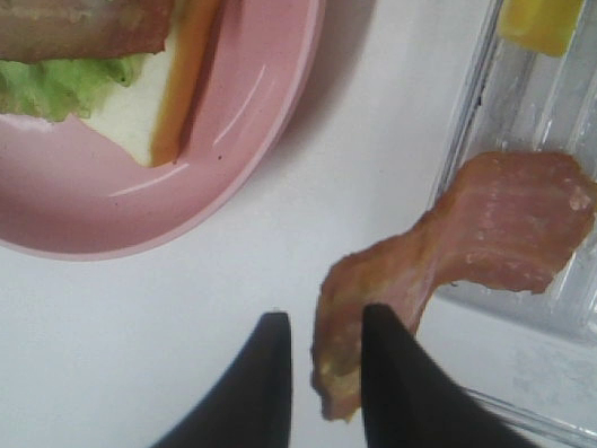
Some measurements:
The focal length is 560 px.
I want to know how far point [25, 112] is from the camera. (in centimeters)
20.6 centimeters.
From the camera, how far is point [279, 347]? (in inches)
4.0 inches.
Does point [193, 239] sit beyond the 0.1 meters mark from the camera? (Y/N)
Y.
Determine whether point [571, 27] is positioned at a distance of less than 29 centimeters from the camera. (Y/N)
Y.
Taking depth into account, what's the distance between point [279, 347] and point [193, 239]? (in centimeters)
14.0 centimeters.
